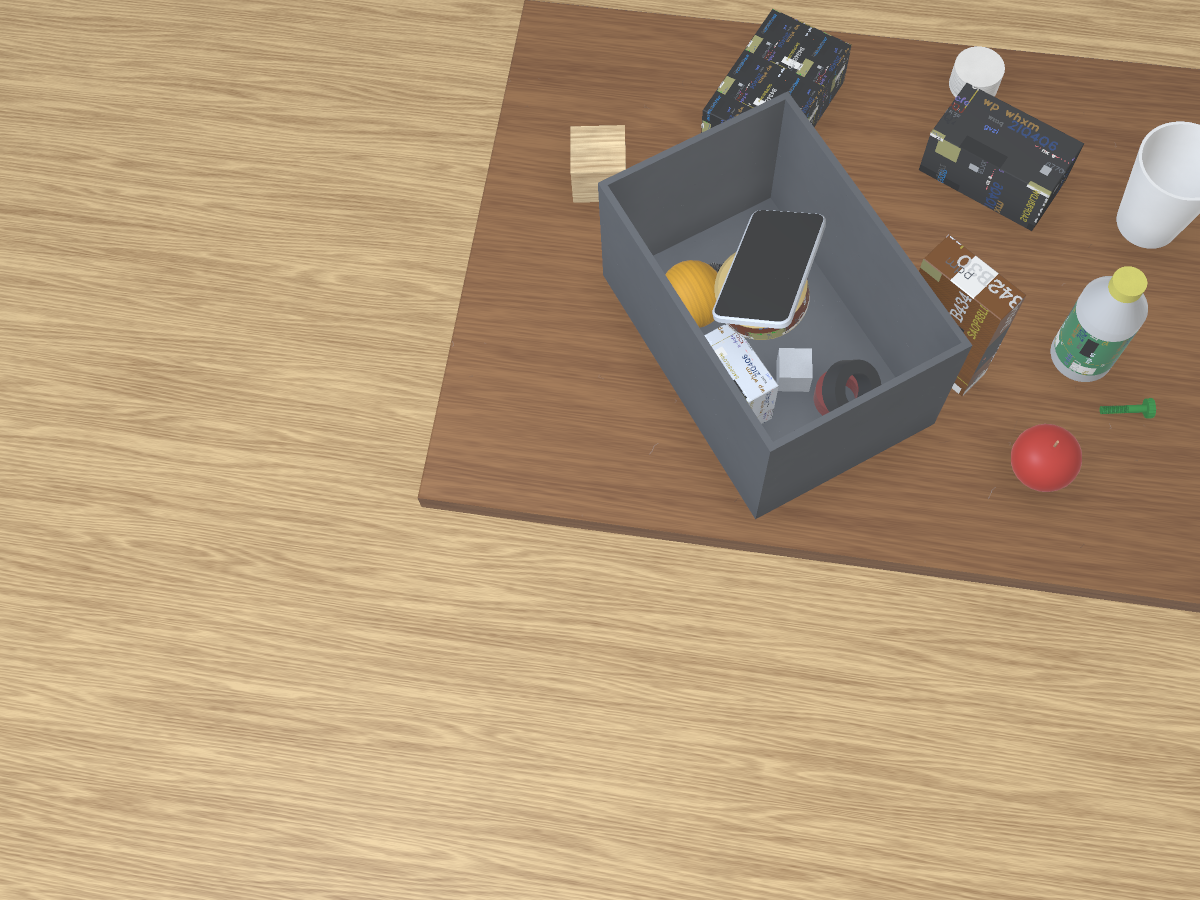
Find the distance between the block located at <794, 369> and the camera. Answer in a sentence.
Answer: Looking through the camera, the block located at <794, 369> is about 4.3ft away.
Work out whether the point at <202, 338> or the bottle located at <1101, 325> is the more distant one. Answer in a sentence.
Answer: For the point at <202, 338> versus the bottle located at <1101, 325>, the deeper object is the point at <202, 338>.
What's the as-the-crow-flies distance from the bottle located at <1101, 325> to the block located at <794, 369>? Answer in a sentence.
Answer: The 3D distance between the bottle located at <1101, 325> and the block located at <794, 369> comes to 0.9ft.
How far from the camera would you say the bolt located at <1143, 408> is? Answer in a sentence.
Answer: The bolt located at <1143, 408> has a depth from the camera of 4.3ft.
